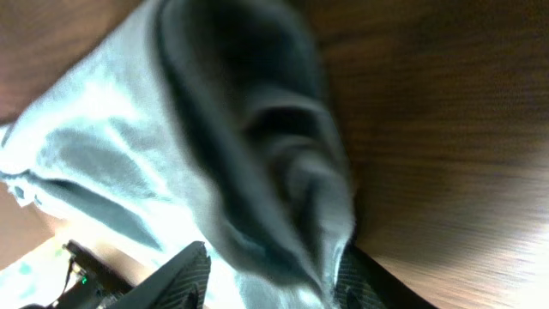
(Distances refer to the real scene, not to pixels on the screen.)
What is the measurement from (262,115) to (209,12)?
0.03 m

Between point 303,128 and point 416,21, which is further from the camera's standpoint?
point 303,128

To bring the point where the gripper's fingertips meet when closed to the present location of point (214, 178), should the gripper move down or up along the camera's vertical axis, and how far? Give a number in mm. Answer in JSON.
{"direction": "up", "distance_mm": 26}

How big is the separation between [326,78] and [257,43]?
19mm

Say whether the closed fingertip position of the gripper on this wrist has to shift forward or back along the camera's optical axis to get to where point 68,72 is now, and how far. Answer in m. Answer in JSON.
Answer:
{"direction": "forward", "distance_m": 0.050}

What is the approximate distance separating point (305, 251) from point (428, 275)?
0.121 ft

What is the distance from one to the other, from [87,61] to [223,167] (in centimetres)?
8.4

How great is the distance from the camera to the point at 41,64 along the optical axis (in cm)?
16.5

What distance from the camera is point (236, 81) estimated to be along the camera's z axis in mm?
77

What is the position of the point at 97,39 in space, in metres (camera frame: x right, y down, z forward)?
(-0.072, -0.048, 0.114)

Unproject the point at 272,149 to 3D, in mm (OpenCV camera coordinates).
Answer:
(0, -1, 81)

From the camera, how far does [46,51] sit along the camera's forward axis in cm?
15.3

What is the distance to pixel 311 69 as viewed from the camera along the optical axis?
0.07m

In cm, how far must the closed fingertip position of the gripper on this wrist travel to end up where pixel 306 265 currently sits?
1.3

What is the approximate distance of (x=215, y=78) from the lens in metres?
0.08

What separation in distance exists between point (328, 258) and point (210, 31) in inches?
3.11

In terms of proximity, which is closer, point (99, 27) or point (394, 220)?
point (394, 220)

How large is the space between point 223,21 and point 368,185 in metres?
0.06

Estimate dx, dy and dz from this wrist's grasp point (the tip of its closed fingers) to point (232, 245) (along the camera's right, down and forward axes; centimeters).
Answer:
(-1.5, 0.1, 1.4)

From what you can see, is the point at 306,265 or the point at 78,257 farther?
the point at 78,257

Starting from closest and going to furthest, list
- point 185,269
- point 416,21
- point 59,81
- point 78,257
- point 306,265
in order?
1. point 416,21
2. point 185,269
3. point 306,265
4. point 59,81
5. point 78,257

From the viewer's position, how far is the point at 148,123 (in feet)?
0.36

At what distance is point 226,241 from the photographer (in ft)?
0.36

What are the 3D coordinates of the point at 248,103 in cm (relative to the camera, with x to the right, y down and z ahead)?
(-0.7, -1.4, 7.7)

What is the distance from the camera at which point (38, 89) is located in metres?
0.19

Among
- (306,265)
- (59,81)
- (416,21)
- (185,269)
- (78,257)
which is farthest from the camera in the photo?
(78,257)

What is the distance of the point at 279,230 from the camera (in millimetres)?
93
